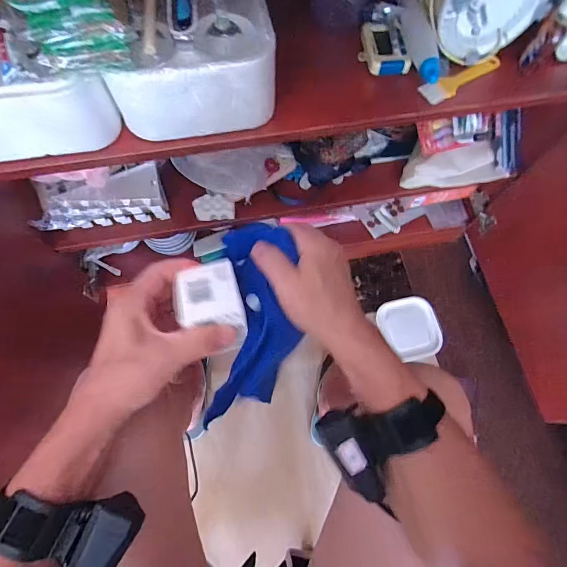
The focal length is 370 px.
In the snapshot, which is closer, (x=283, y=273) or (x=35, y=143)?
(x=283, y=273)

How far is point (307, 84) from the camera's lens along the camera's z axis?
1.654 feet

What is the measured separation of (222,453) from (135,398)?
580mm

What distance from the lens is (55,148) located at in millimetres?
449

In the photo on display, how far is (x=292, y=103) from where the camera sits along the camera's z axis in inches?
19.36

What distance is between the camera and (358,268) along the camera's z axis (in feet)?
3.08

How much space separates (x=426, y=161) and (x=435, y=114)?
6.08 inches

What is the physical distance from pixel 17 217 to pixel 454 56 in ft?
2.17

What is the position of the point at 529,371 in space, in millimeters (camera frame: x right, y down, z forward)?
(523, 186, 787)

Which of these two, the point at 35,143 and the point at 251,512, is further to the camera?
the point at 251,512

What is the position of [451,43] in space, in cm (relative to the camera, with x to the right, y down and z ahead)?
(22.2, -31.9, 49.2)

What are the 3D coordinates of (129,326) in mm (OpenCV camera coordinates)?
(-121, 33, 291)

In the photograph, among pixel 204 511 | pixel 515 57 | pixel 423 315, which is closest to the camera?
pixel 515 57

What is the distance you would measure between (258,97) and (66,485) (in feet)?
1.39

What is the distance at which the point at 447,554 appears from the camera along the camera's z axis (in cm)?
27.9

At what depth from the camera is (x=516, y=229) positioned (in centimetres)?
74.7

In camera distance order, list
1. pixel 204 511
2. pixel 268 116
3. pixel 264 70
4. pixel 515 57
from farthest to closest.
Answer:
pixel 204 511 → pixel 515 57 → pixel 268 116 → pixel 264 70

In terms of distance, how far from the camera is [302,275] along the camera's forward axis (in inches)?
12.32

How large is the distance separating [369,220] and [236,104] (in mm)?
519

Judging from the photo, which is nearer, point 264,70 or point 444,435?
point 444,435

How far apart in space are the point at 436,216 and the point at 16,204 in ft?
2.75

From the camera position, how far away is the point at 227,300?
0.31m

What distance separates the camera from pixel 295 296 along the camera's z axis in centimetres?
31.3
